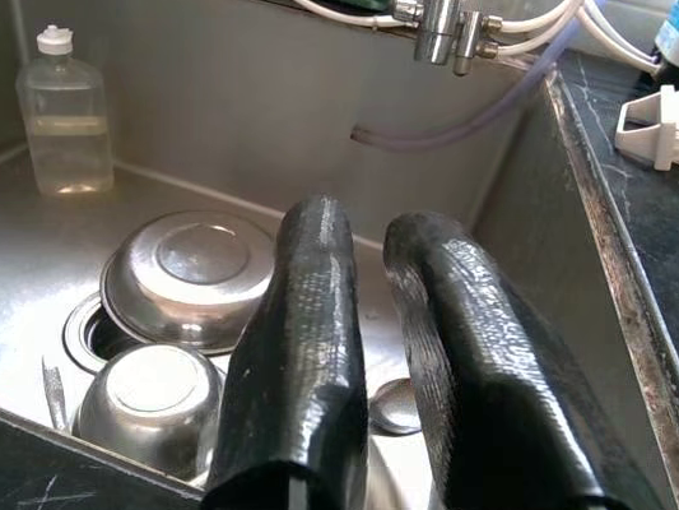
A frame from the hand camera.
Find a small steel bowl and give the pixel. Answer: (156, 400)
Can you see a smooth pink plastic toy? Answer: no
